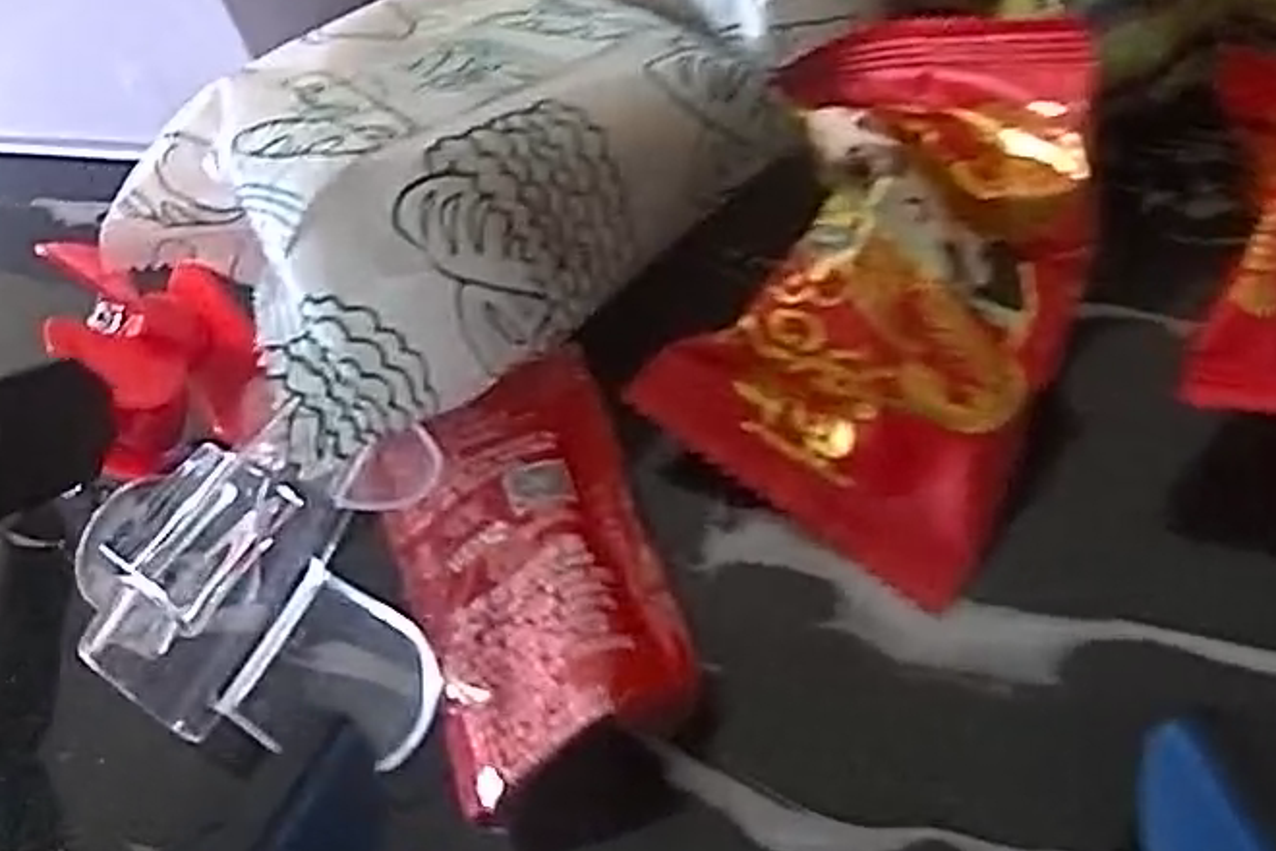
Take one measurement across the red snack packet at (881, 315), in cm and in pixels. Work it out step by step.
True size: about 7.5 cm
Edge pixels: (784, 514), (1027, 21)
Size in pixels = sqrt((1027 - 784)^2 + (514 - 21)^2) = 550 px
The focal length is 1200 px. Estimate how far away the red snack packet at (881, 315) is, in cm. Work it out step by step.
Distance from the camera = focal length * true size / size in pixels = 1200 * 7.5 / 550 = 16.4 cm
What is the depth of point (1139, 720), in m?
0.14
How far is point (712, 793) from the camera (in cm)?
13.9
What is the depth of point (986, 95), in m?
0.16
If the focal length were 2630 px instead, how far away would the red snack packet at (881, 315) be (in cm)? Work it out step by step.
Distance from the camera = focal length * true size / size in pixels = 2630 * 7.5 / 550 = 35.9 cm
